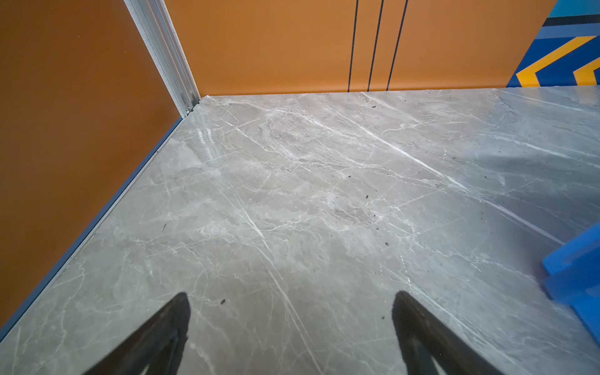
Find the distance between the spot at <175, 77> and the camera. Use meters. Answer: 0.421
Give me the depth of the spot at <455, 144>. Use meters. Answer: 0.268
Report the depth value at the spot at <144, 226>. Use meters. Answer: 0.229
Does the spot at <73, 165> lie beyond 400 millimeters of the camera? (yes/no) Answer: no
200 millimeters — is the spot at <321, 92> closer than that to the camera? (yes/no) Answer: no
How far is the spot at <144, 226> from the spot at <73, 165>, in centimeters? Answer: 13.8
